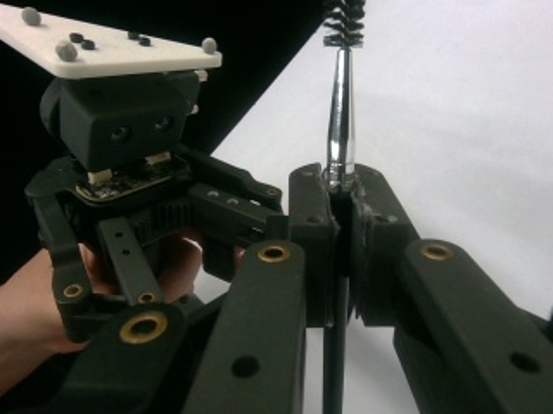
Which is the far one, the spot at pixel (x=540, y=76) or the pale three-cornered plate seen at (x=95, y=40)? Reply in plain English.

Between the pale three-cornered plate seen at (x=95, y=40) and the spot at pixel (x=540, y=76), the one that lies farther from the camera is the spot at pixel (x=540, y=76).

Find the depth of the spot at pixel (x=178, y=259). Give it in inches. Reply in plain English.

The spot at pixel (x=178, y=259) lies at roughly 8.3 in from the camera.

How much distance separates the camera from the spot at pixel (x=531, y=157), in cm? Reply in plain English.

From the lens, the spot at pixel (x=531, y=157) is about 18.9 cm away.

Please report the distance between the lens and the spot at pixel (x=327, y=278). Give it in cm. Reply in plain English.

The distance from the camera to the spot at pixel (x=327, y=278) is 8.6 cm.

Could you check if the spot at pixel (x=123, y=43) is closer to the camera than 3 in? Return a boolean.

False

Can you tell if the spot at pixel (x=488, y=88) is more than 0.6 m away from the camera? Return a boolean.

False

